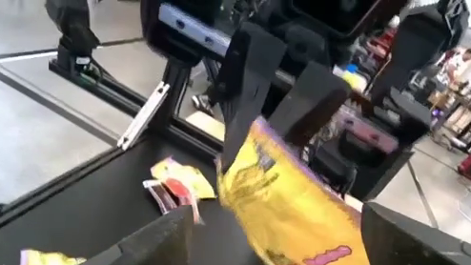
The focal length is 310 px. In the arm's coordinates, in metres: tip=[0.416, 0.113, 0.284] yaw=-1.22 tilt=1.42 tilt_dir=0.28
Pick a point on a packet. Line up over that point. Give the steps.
Packet: pixel (298, 222)
Where the gripper would land: below the image
Offset right in the image ≈ 0.012 m
Offset up in the image ≈ 0.009 m
Image right, in the arm's axes = (cos(yaw), sin(yaw)) = (cos(-1.22), sin(-1.22)) = (0.344, -0.939)
Image up, in the arm's axes = (-sin(yaw), cos(yaw)) = (0.939, 0.344)
Move = offset right * image right + offset up * image up = 0.012 * (0.344, -0.939) + 0.009 * (0.939, 0.344) = (0.013, -0.008) m
Target = tip + move = (0.416, 0.113) + (0.013, -0.008) = (0.429, 0.105) m
Distance to move = sqrt(0.013^2 + (-0.008)^2) = 0.015 m
Lined up before moving (within 0.02 m)? 0.015 < 0.02, so yes
